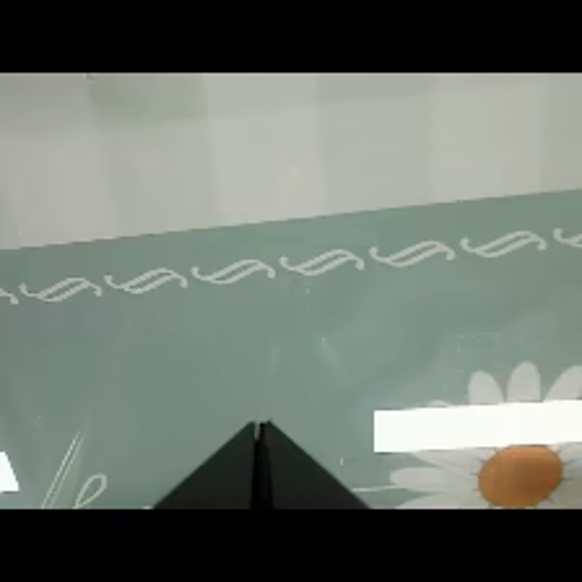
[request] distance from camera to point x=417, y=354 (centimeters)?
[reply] 25.8 cm
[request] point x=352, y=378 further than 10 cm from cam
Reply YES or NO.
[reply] YES
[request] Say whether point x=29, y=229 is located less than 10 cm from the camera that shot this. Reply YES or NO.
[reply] NO
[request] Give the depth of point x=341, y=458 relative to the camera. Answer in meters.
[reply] 0.281 m
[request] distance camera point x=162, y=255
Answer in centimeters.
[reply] 23.9 cm
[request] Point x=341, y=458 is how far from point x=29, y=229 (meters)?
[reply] 0.171 m
